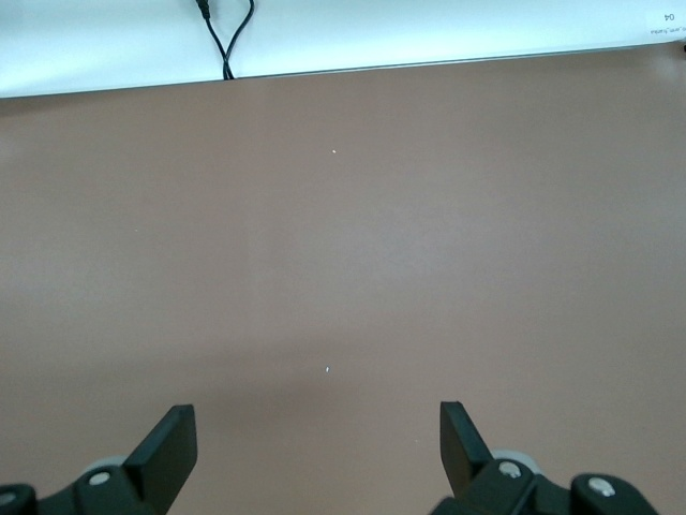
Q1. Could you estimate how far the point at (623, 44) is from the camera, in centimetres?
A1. Approx. 67.8 cm.

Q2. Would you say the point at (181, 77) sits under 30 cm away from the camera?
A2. Nope.

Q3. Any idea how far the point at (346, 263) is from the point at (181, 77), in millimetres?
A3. Approx. 408 mm.

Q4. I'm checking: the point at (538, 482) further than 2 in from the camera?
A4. Yep.

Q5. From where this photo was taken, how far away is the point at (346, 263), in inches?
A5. Approx. 25.8 in.

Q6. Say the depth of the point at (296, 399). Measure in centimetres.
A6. Approx. 64.2 cm.

